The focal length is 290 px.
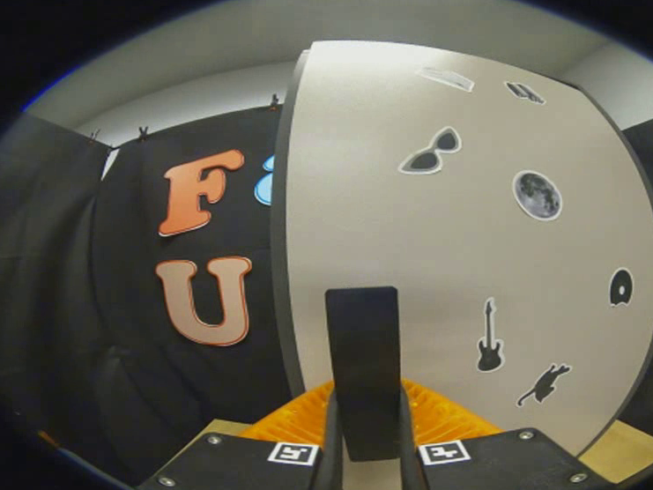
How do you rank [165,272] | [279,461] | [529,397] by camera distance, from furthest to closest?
[165,272]
[529,397]
[279,461]

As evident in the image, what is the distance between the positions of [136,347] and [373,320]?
81.8 cm

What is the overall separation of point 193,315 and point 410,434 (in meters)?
0.776

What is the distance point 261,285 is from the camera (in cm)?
71.5

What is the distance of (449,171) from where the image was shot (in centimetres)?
16.4

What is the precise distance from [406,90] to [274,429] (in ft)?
0.830

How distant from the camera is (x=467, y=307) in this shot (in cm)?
15.4

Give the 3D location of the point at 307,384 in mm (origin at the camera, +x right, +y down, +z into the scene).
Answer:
(-15, 98, 155)

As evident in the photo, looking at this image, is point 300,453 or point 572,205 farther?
point 572,205

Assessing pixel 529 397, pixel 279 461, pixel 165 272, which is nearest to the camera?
pixel 279 461

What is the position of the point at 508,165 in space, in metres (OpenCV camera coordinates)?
(0.126, -0.069, 0.162)

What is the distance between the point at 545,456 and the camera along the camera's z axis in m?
0.036

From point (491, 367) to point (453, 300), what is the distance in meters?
0.064

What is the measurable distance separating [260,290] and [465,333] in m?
0.623

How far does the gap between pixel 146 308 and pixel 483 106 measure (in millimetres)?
911

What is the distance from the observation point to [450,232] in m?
0.159

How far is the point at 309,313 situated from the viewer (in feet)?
0.526

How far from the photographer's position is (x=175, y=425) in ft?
1.960

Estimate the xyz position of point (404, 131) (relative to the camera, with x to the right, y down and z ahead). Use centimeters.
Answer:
(5.0, -9.0, 17.3)

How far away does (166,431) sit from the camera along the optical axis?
0.588 m

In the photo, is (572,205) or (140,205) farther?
(140,205)

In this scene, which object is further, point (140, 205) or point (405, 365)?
point (140, 205)

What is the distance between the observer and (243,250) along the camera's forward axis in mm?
732
